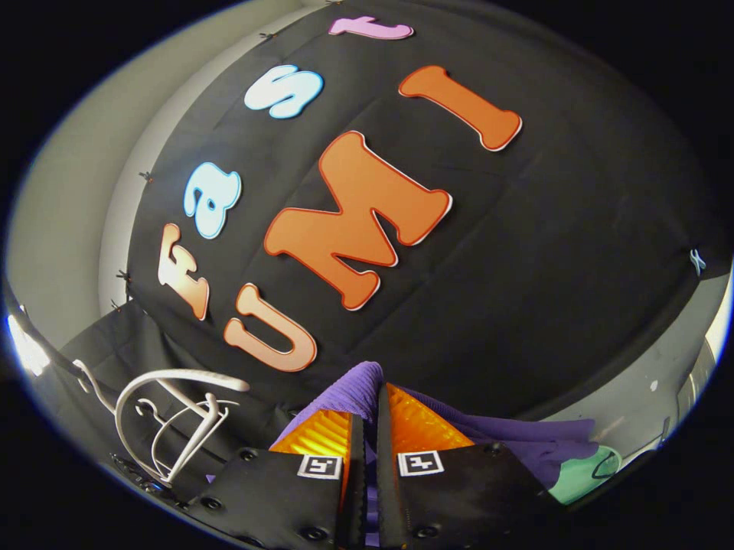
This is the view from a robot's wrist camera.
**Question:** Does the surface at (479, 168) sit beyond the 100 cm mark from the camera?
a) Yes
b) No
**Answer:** b

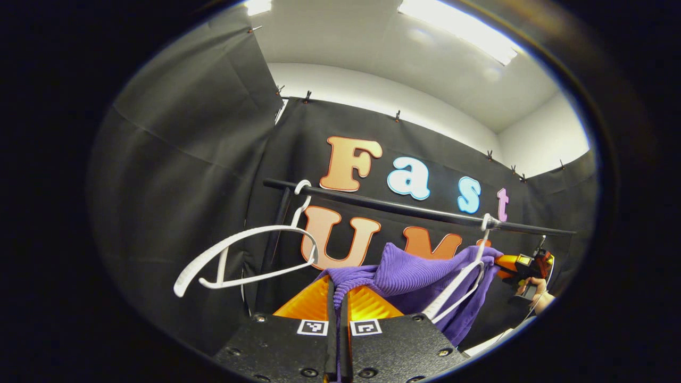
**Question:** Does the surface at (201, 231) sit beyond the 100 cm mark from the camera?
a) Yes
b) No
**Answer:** b

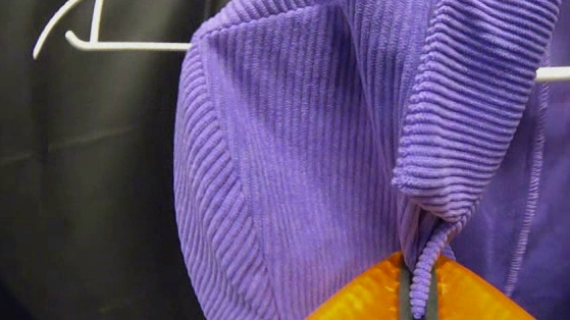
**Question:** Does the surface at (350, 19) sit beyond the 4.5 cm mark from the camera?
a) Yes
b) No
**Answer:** a

